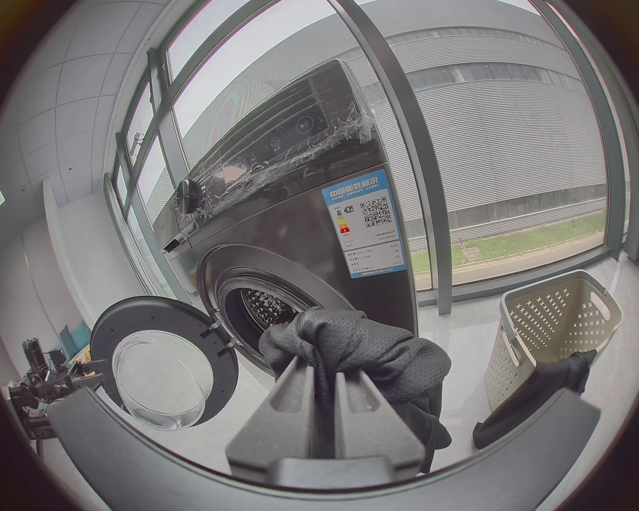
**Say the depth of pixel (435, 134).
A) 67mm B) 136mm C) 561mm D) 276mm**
C)

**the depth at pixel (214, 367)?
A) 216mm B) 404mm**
B)

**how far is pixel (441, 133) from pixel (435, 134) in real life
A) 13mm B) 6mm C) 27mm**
C)

